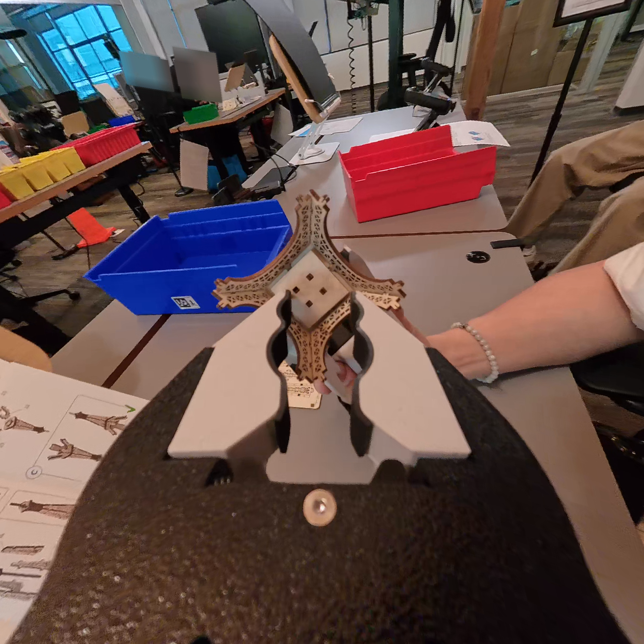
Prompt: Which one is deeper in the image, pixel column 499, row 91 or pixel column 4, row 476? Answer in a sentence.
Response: Pixel column 499, row 91 is the more distant one.

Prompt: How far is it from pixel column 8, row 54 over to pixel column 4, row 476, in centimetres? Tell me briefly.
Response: roughly 779.4cm

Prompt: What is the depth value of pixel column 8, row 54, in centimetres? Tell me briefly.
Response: Somewhere near 438.8cm.

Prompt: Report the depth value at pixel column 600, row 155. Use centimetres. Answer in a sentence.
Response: It's about 82.7cm away.

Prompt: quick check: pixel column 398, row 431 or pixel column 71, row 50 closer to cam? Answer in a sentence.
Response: It's pixel column 398, row 431.

